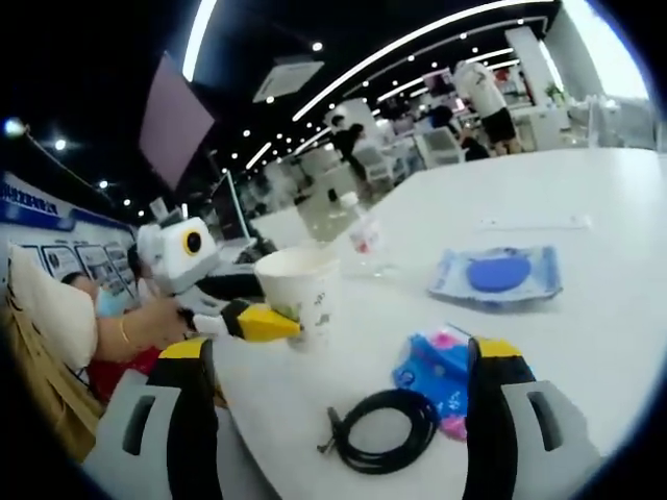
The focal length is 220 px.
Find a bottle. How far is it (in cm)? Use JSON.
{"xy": [369, 245], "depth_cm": 40.6}
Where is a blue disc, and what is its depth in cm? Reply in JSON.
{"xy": [494, 275], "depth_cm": 26.3}
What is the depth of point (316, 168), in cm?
505.6
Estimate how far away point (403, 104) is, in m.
2.774
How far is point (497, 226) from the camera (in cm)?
37.0
